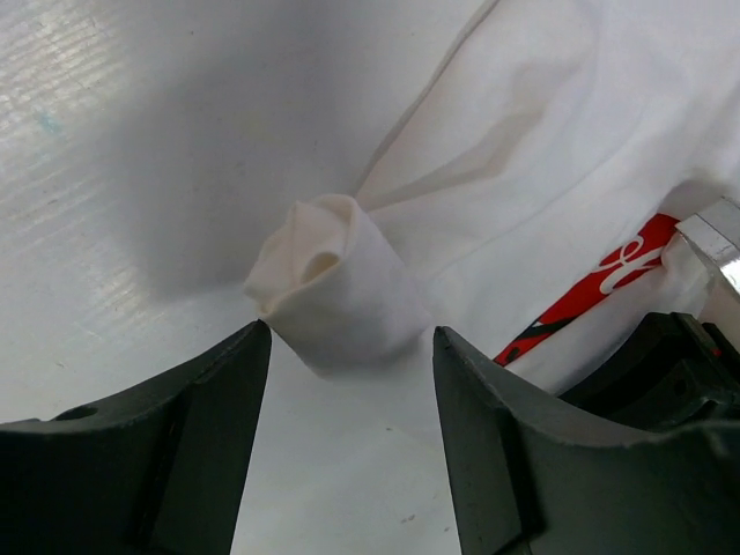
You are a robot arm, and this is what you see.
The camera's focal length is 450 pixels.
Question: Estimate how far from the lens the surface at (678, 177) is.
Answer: 8.6 inches

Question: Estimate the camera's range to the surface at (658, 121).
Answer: 7.8 inches

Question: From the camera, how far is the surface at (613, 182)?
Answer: 8.1 inches

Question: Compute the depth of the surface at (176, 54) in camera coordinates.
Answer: 5.1 inches

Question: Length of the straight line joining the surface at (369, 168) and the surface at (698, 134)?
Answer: 6.5 inches

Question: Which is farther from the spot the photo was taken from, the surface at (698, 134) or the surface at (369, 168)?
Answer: the surface at (698, 134)

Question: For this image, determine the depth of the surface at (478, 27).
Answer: 6.1 inches

